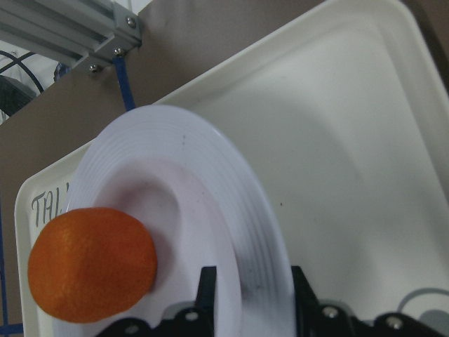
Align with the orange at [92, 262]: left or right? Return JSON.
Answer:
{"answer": "left"}
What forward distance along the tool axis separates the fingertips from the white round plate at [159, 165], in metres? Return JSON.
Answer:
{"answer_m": 0.039}
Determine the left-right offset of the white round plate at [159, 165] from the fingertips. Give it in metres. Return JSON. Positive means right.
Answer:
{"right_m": -0.051}
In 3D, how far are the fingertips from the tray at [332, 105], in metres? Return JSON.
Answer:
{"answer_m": 0.107}
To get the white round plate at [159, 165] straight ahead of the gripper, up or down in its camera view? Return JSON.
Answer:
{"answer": "up"}
